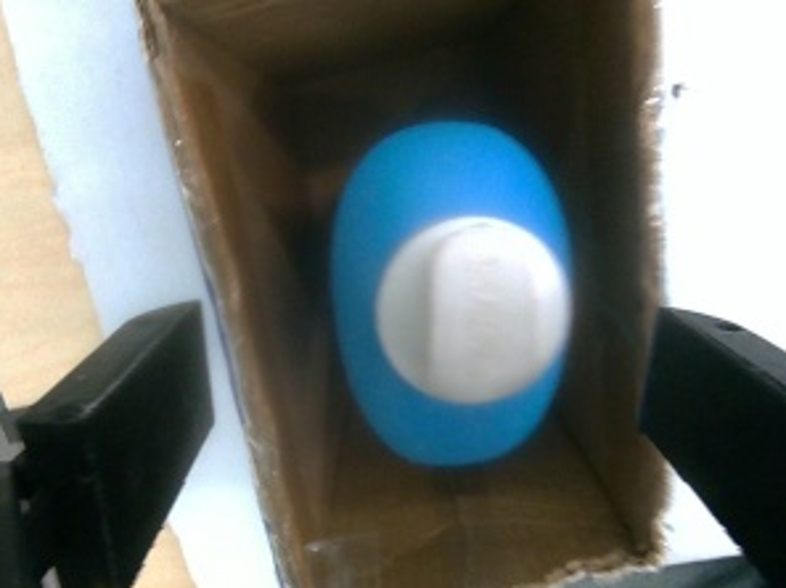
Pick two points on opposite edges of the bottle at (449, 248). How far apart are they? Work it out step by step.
Real size: about 7.8 cm
Edges: (449, 120), (449, 464)
Size in the image = 464 - 120 = 344 px
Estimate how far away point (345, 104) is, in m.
0.271
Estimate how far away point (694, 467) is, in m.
0.091
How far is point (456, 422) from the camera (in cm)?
12.5
